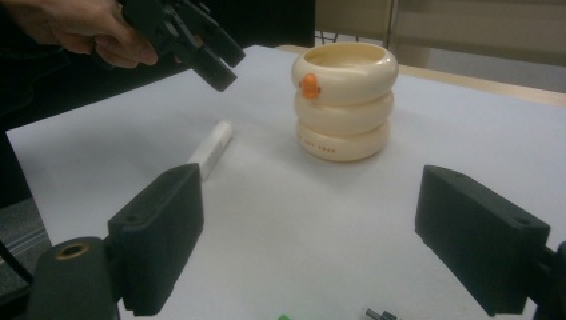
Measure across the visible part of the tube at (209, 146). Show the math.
Real size ~ 2.6 cm
Endpoints: (201, 141), (221, 155)
Apparent size = sqrt((221 - 201)**2 + (155 - 141)**2) = 24 px
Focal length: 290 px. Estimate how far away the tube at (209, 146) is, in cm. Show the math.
Depth = focal length * real size / apparent size = 290 * 2.6 / 24 = 31.4 cm
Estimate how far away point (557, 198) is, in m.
0.240
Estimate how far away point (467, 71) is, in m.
2.047
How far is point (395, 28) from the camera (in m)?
1.526
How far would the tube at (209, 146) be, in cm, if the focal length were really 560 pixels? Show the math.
Depth = focal length * real size / apparent size = 560 * 2.6 / 24 = 60.7 cm
